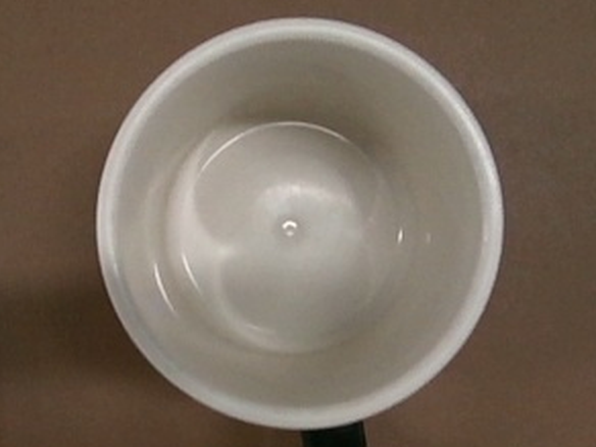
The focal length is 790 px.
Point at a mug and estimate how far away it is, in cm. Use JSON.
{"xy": [301, 205], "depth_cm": 26.9}
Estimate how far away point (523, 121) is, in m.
0.27
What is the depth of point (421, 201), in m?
0.25
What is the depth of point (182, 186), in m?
0.27
